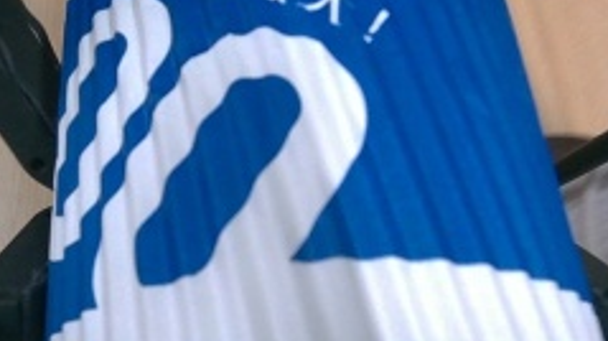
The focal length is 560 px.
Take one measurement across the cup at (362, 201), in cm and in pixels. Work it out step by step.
Real size ~ 6.2 cm
Opposite edges: (54, 201), (560, 201)
Size in the image = 560 - 54 = 506 px
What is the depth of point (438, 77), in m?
0.062
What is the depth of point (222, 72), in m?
0.065
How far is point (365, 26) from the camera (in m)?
0.064
